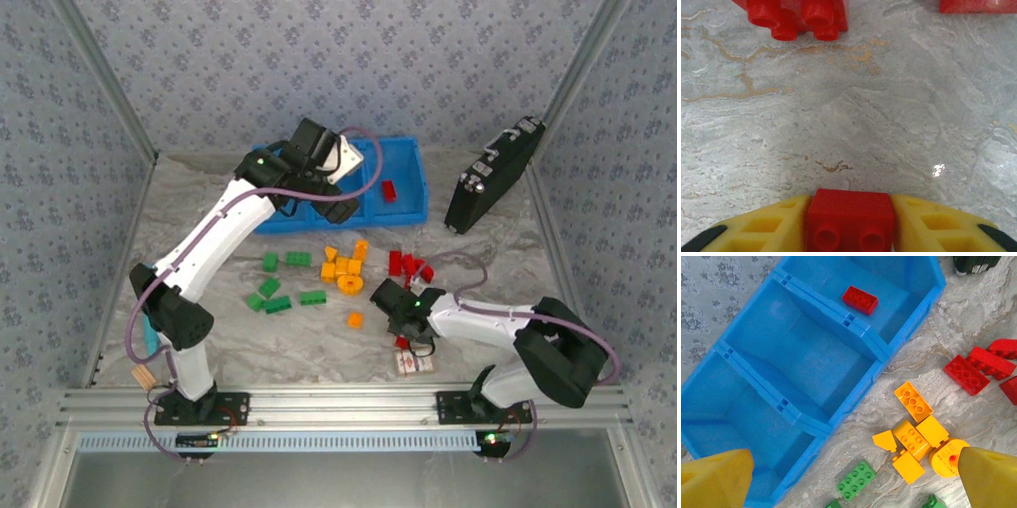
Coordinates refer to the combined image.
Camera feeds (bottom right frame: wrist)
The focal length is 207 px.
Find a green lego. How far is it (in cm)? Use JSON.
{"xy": [856, 481], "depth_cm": 33.6}
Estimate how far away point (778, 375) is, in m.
0.389
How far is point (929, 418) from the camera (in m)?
0.317
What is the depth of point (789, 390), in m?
0.352
